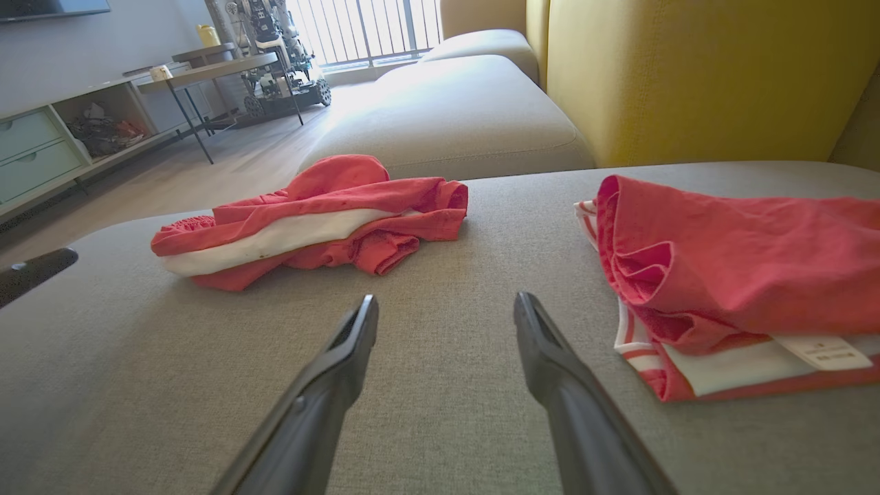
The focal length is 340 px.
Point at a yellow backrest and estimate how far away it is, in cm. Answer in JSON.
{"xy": [691, 80], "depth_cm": 43.6}
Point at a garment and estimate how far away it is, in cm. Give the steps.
Position in the image: (346, 217)
Edges: (153, 237), (466, 203)
Span in pixels = √((466 − 153)² + (237 − 203)²) = 315 px
Physical span ≈ 26.0 cm
Depth = focal length × physical span / span in pixels = 340 × 26.0 / 315 = 28.1 cm
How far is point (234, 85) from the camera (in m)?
2.349
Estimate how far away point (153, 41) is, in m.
2.201
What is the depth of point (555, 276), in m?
0.232
